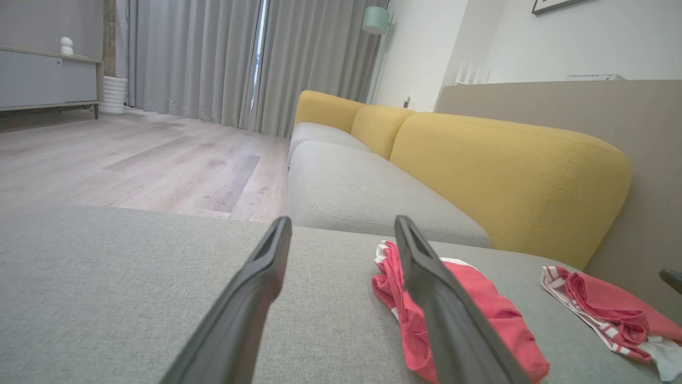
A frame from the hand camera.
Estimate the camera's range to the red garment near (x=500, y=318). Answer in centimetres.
Somewhere near 25.0 centimetres.
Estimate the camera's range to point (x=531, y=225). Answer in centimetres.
Somewhere near 71.5 centimetres.
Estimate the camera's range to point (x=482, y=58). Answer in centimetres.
Somewhere near 177.5 centimetres.
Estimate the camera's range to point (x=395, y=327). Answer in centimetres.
Somewhere near 25.9 centimetres.
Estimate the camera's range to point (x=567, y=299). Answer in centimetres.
Somewhere near 37.9 centimetres.
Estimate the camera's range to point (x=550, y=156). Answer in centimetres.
Somewhere near 69.2 centimetres.
